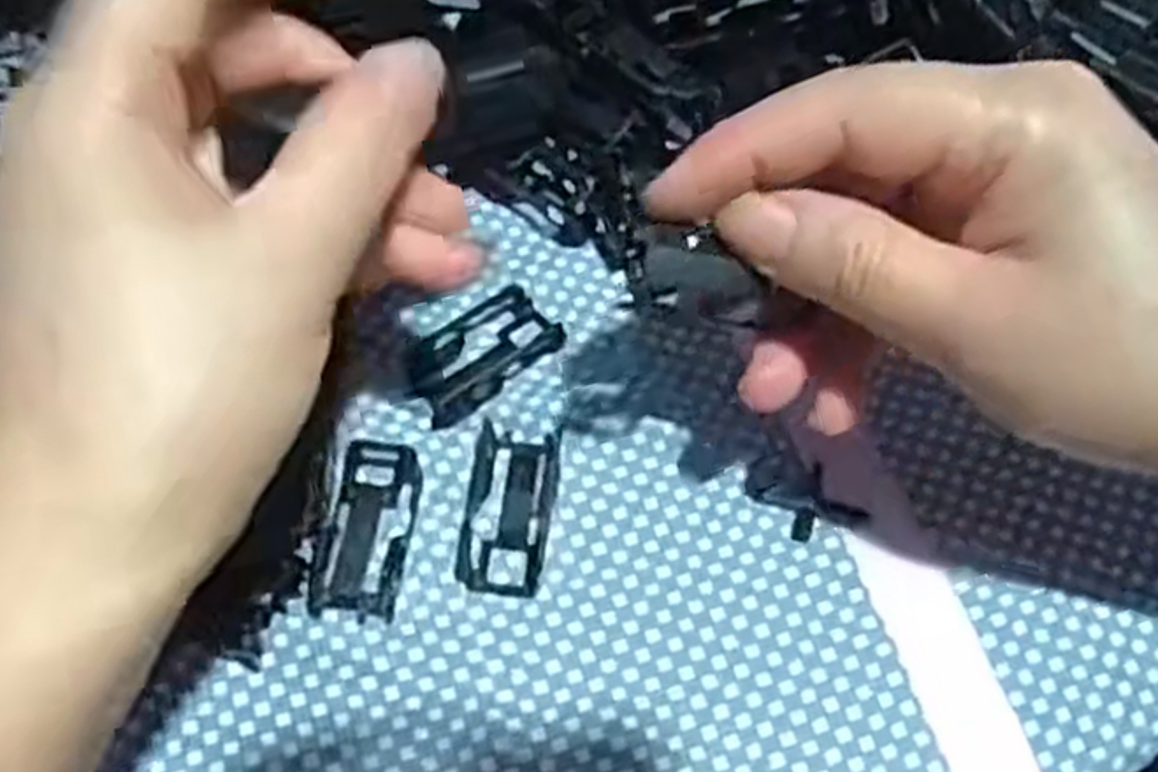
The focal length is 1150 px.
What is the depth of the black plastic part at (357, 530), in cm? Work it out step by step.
Edges: (386, 442), (347, 611)
Real size ≈ 4.0 cm
Size in pixels = √((386 − 347)² + (611 − 442)²) = 173 px
Distance from the camera = focal length × real size / size in pixels = 1150 × 4.0 / 173 = 26.6 cm
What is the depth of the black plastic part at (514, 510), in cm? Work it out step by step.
Edges: (521, 440), (494, 595)
Real size ≈ 3.7 cm
Size in pixels = √((521 − 494)² + (595 − 440)²) = 157 px
Distance from the camera = focal length × real size / size in pixels = 1150 × 3.7 / 157 = 27.1 cm
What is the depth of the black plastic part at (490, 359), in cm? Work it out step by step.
Edges: (414, 396), (541, 312)
Real size ≈ 3.8 cm
Size in pixels = √((541 − 414)² + (396 − 312)²) = 152 px
Distance from the camera = focal length × real size / size in pixels = 1150 × 3.8 / 152 = 28.8 cm
